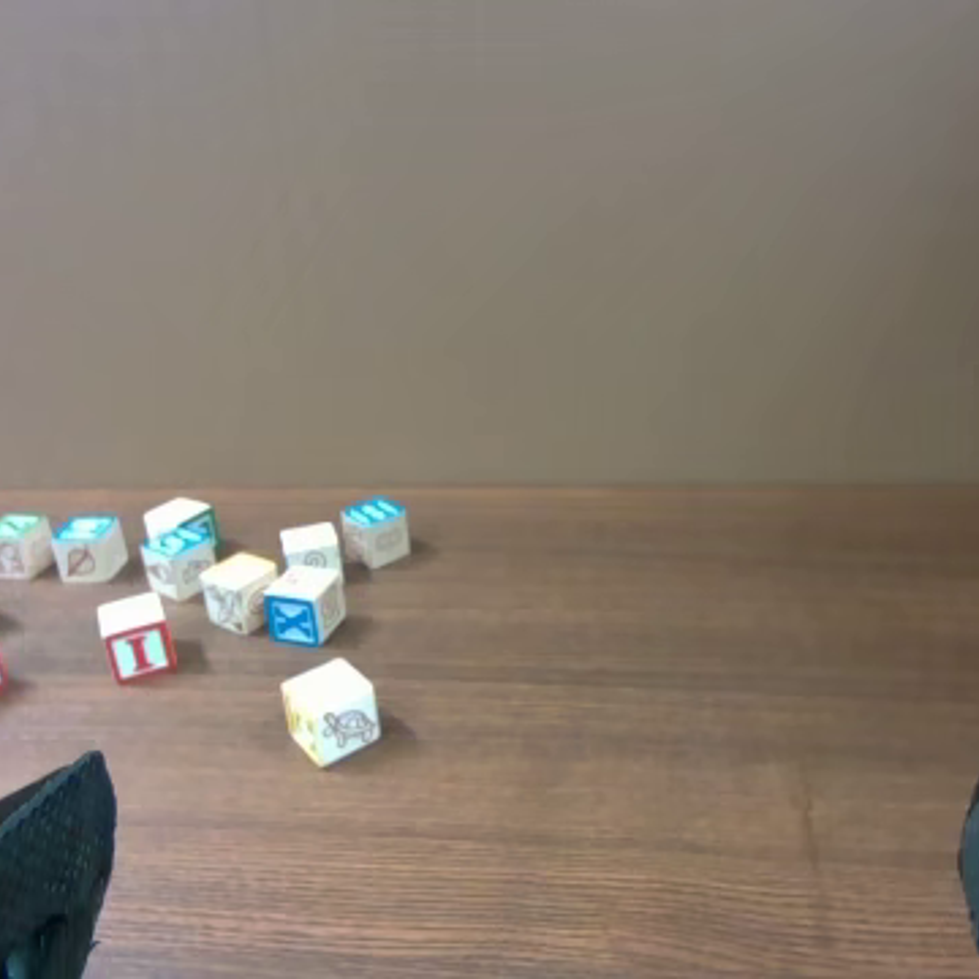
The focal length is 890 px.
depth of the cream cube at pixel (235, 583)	0.468 m
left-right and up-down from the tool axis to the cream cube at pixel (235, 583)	0.163 m left, then 0.169 m down
